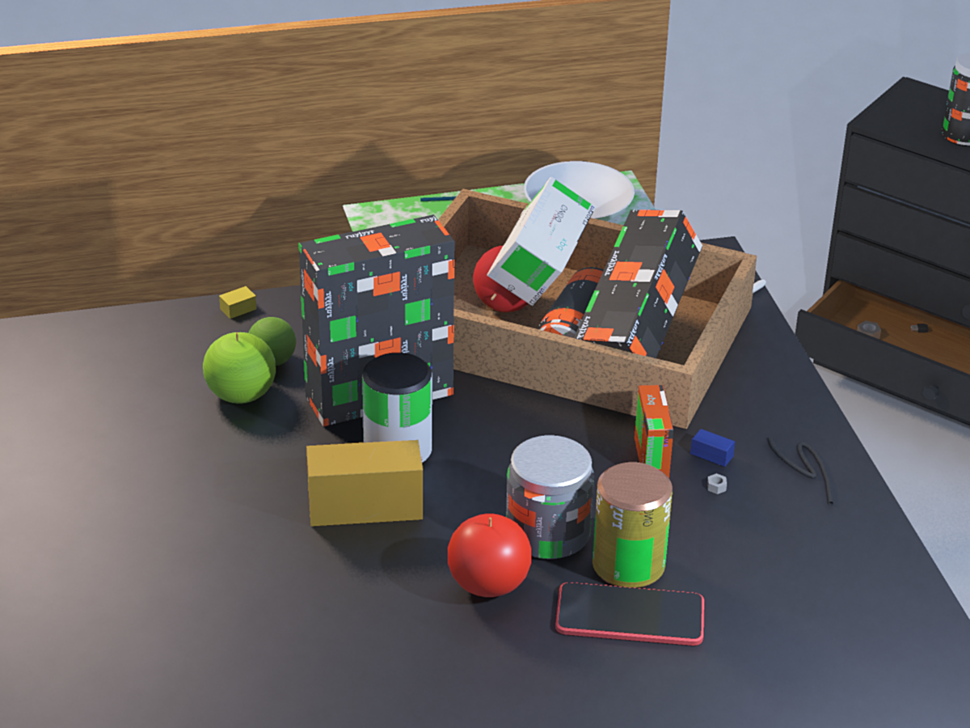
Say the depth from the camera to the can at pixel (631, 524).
Maybe 1.94 metres.

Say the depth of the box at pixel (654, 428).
Maybe 2.08 metres.

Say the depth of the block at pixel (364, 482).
Maybe 2.03 metres.

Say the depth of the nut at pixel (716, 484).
Maybe 2.11 metres.

